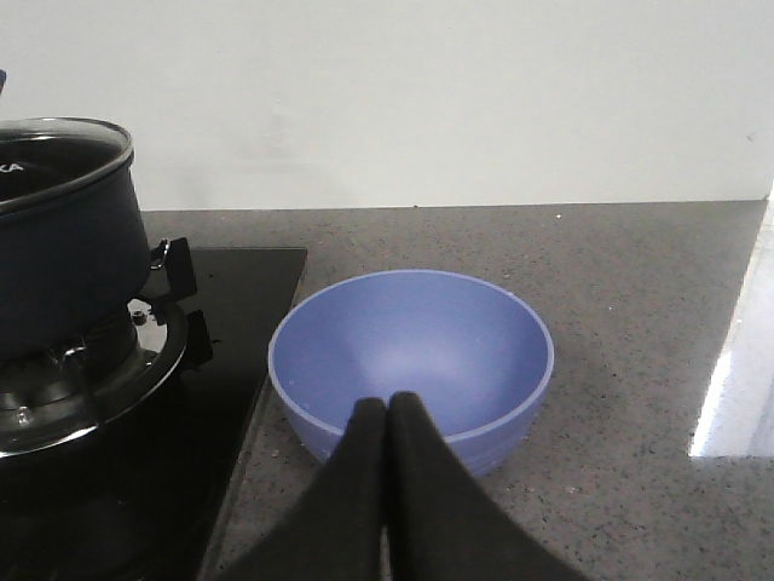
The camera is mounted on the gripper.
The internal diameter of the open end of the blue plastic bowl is 14.3 cm.
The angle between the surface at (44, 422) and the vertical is 75 deg.
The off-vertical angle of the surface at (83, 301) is 4 deg.
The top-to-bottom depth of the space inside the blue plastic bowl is 6.6 cm.
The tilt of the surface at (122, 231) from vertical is 1 deg.
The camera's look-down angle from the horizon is 32 deg.
